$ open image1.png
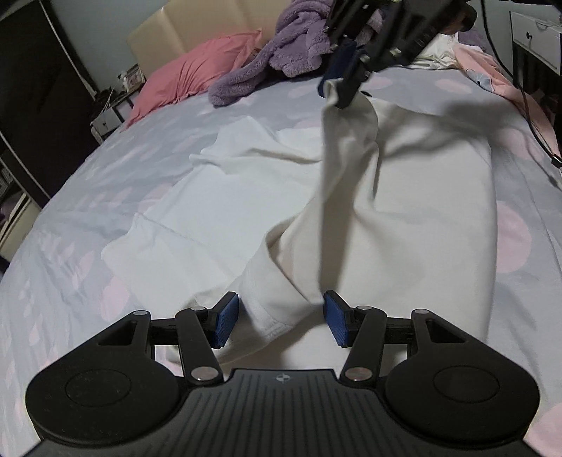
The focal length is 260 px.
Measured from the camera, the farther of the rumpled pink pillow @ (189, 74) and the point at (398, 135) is the rumpled pink pillow @ (189, 74).
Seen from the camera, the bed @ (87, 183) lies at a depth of 28.5 in.
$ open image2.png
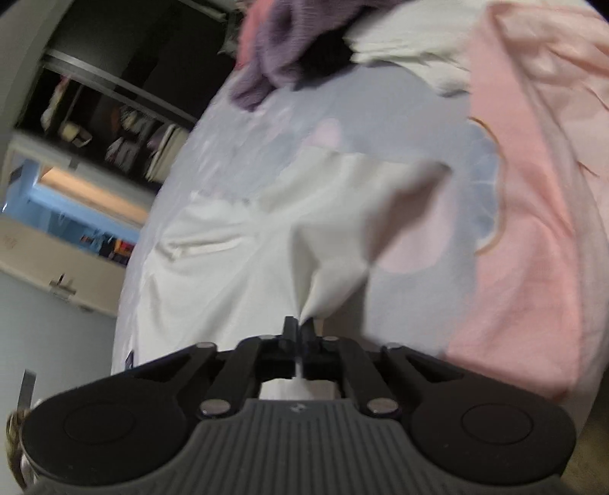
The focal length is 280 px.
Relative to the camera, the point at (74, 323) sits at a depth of 68.6 in.
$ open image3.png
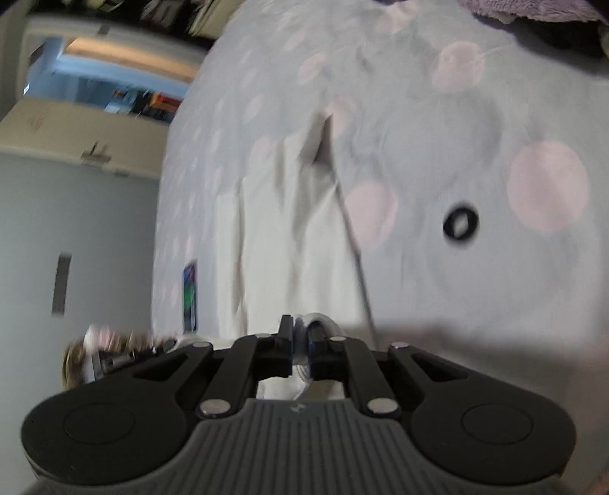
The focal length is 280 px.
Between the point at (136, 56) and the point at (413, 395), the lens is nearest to the point at (413, 395).
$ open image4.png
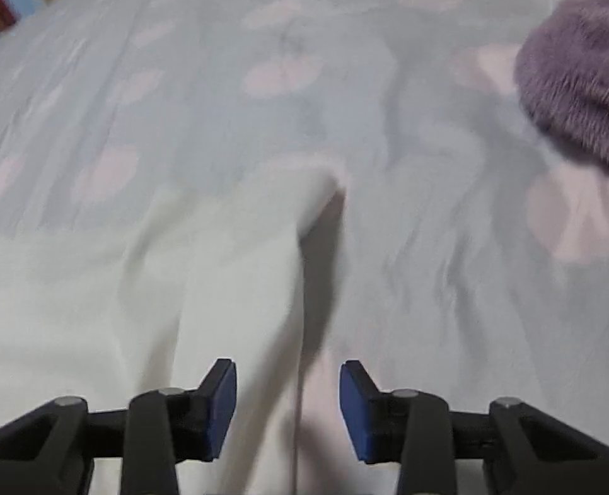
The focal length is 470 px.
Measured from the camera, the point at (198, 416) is 3.5 in away.
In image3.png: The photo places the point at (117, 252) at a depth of 67.7 in.
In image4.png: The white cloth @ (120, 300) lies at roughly 10.9 in from the camera.
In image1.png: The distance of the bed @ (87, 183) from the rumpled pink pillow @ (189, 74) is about 23.1 in.
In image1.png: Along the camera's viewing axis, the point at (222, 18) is 37.9 in out.
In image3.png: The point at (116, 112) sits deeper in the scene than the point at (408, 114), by 71.4 in.
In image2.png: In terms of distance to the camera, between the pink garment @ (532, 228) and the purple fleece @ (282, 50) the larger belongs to the purple fleece.
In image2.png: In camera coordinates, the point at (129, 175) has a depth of 92.8 in.
